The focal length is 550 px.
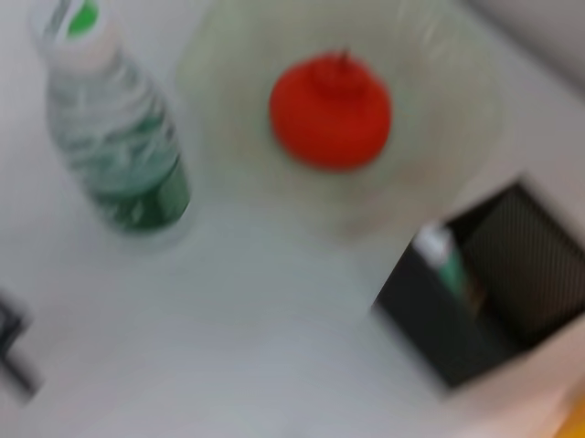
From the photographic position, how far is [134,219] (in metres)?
0.35

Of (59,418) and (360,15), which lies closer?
(59,418)

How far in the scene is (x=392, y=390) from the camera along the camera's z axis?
0.35m

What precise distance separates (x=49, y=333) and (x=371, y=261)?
0.21 m

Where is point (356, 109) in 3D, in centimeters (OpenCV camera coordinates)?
(4.2, -8.1, 40.4)

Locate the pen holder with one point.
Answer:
[474,300]

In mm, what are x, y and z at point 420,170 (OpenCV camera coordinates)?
(94, -39, 428)

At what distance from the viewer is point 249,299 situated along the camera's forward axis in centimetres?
36.3

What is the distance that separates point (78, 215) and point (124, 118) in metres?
0.14

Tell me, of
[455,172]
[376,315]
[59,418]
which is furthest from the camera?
[455,172]

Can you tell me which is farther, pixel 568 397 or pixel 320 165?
pixel 320 165

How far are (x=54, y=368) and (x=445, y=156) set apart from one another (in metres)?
0.31

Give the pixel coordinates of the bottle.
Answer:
[113,147]

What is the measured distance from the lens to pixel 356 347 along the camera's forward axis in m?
0.35

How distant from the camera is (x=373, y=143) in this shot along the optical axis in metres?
0.41

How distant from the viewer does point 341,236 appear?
39.2cm

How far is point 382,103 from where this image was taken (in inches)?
16.70

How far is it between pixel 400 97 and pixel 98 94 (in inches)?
10.68

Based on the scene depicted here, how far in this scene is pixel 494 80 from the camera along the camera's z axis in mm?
488
